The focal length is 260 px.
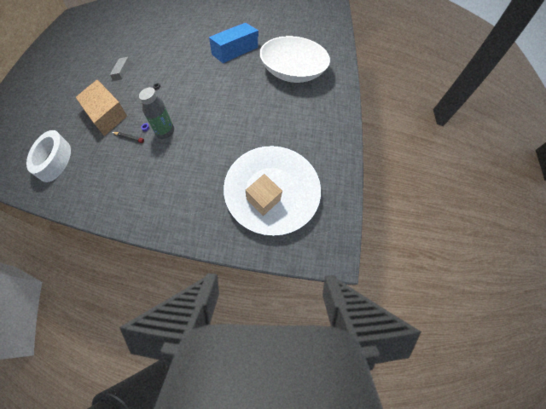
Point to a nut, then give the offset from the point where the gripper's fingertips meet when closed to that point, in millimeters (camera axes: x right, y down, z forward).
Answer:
(147, 127), offset (-262, -208, 335)

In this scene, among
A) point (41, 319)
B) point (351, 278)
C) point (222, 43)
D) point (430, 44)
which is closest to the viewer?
point (351, 278)

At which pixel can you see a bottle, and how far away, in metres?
(156, 113), 0.407 metres

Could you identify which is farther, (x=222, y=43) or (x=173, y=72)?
(x=173, y=72)

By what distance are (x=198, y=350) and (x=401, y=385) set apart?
1.380 meters

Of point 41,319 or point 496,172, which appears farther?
point 496,172

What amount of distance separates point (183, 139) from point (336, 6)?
758 millimetres

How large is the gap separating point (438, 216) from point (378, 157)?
0.490 metres

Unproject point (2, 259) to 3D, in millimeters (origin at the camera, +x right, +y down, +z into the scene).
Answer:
(-1807, 367, 992)

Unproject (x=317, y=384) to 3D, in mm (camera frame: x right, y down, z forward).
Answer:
(11, 46, 53)

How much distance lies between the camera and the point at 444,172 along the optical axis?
53.54 inches

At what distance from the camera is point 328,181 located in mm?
462

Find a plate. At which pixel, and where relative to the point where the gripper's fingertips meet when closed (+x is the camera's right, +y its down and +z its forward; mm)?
(287, 177), offset (26, -94, 314)

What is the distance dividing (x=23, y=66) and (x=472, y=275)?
2.495m

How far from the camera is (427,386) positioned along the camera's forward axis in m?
0.923

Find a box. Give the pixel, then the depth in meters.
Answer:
[101, 106], 0.443 meters

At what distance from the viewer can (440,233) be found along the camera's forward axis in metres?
1.218

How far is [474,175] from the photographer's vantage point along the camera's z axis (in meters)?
1.375

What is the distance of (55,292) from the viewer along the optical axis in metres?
0.984

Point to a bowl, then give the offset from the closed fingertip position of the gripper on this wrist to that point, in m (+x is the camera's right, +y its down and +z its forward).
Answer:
(294, 59), offset (0.056, -0.411, 0.430)

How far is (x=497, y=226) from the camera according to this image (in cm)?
125.6

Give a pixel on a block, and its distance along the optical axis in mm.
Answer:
[264, 194], 395 mm

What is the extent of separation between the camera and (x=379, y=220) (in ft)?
4.025
